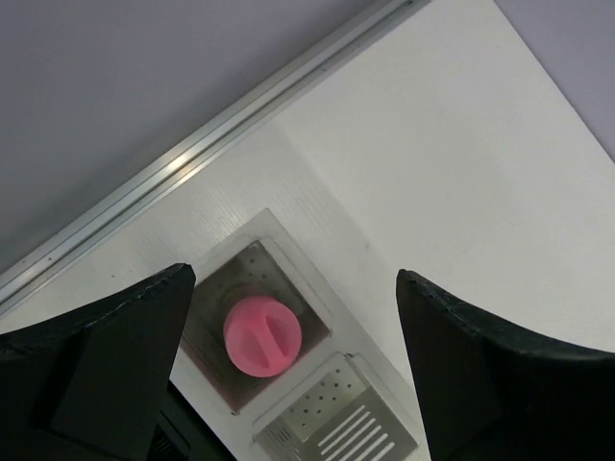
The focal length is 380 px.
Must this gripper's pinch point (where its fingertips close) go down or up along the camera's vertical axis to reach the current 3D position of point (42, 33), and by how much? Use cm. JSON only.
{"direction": "up", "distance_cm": 11.3}

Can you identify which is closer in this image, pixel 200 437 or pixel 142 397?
pixel 142 397

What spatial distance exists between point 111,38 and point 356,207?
244 mm

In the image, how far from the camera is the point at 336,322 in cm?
23.3

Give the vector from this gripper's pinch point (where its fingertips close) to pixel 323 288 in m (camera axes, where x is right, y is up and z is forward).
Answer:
(0.016, -0.017, 0.084)

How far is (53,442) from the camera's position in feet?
0.244

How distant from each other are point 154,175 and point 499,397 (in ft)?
1.202

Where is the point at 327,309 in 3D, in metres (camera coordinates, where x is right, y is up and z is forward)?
(0.012, -0.047, 0.232)

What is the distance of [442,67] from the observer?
1.311ft

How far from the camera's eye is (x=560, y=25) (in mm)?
377

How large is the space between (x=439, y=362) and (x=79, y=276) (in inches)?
13.18

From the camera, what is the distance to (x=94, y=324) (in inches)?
3.41

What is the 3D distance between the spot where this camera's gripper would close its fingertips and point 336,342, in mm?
100

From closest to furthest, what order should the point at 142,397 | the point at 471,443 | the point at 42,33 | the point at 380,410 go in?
the point at 471,443 < the point at 142,397 < the point at 42,33 < the point at 380,410

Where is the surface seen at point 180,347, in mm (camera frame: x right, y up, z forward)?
(-74, -66, 218)

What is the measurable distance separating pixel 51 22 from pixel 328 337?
0.719ft

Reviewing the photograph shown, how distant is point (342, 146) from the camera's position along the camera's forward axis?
14.87 inches

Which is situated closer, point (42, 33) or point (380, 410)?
point (42, 33)

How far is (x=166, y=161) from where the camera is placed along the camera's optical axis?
37.4 cm

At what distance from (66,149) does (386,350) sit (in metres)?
0.321

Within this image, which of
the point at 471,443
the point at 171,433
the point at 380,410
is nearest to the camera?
the point at 471,443

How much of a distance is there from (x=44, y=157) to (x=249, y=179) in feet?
0.537

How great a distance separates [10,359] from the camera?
0.198ft

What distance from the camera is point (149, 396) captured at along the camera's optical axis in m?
0.113

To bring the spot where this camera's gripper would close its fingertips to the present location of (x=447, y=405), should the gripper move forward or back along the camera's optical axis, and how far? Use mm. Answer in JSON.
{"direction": "back", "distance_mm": 55}

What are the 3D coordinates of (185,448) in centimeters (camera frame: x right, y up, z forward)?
(-7.0, -12.4, 21.6)

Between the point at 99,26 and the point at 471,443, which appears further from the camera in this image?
the point at 99,26
